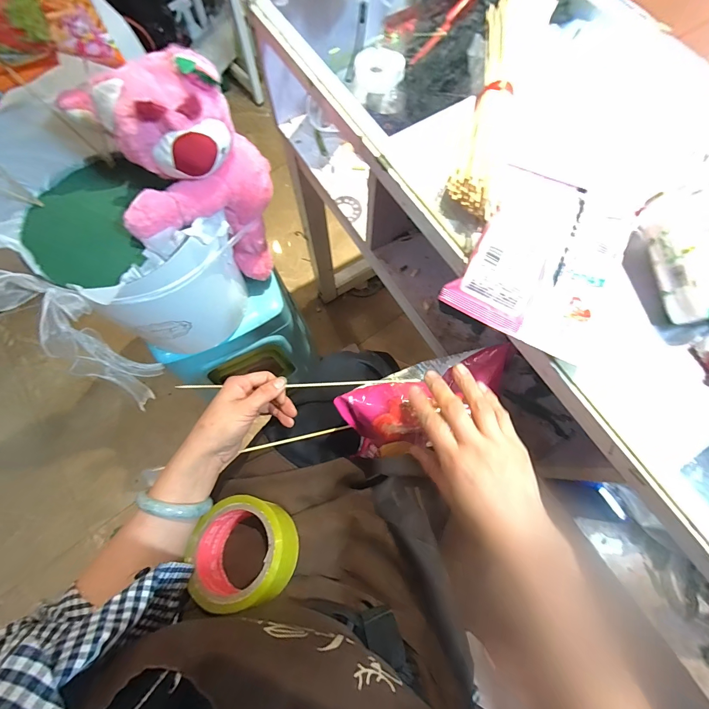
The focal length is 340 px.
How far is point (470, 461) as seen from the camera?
26.5cm

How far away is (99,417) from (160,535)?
2.980 ft

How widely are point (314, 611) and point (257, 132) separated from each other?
162.6cm

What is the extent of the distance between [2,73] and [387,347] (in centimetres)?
91.8

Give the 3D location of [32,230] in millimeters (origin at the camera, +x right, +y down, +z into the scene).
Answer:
(-424, -163, 446)

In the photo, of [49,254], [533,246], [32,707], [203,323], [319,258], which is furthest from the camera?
[319,258]

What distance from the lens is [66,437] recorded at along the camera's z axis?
3.339 ft

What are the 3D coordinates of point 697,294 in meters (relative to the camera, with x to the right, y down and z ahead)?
(0.271, -0.048, 0.267)

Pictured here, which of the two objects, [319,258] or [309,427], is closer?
[309,427]

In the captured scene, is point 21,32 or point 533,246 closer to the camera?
point 533,246

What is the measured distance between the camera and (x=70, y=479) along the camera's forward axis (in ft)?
3.259

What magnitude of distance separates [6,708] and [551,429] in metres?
0.494

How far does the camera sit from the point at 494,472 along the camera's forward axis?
26.4 centimetres

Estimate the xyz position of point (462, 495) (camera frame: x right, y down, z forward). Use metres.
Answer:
(0.086, 0.112, 0.269)

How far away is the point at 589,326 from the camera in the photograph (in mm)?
284

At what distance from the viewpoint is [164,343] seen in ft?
1.874

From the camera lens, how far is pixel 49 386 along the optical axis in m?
1.045

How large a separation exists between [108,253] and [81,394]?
75.8 centimetres

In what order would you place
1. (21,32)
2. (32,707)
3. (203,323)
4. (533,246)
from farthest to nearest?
(203,323)
(21,32)
(533,246)
(32,707)

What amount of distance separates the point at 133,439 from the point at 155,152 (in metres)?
0.931

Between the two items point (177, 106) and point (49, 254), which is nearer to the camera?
point (177, 106)

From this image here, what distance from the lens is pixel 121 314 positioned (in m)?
0.457

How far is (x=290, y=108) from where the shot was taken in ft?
1.880
